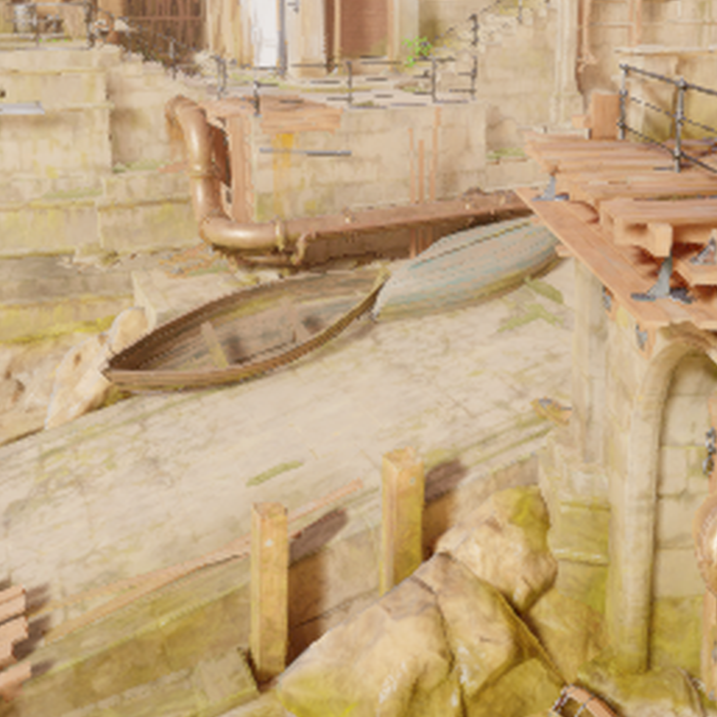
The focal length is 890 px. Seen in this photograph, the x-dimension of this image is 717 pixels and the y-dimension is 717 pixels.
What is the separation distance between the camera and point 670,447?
34.6 ft

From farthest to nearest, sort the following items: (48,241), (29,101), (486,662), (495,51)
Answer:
(495,51) > (48,241) > (29,101) > (486,662)

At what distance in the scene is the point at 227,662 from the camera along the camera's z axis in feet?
39.8

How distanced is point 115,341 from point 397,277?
220 inches

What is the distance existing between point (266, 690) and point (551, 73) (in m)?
17.3

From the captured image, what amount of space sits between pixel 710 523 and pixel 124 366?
12191 mm

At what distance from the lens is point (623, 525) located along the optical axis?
36.1 feet

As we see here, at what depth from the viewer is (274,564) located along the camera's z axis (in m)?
11.6

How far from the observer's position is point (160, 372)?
1593 centimetres

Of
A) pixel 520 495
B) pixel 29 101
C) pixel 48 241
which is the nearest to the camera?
pixel 520 495

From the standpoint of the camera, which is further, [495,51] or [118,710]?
[495,51]

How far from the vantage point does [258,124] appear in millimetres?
17441

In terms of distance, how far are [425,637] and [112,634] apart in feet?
12.2

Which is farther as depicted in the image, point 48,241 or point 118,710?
point 48,241

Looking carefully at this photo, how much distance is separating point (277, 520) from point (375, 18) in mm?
16450

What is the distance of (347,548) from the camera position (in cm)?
1236

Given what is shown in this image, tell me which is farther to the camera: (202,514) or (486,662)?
(202,514)

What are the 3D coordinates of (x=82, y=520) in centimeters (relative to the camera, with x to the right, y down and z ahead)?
(-395, 215, 1392)

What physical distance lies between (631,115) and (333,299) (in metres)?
8.34

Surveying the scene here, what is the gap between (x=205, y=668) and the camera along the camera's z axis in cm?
1207

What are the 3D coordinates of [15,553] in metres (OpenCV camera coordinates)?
(-4.74, 2.52, 13.58)

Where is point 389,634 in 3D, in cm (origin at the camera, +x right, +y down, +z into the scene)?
(41, 311, 1153)

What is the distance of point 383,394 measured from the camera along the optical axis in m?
15.4
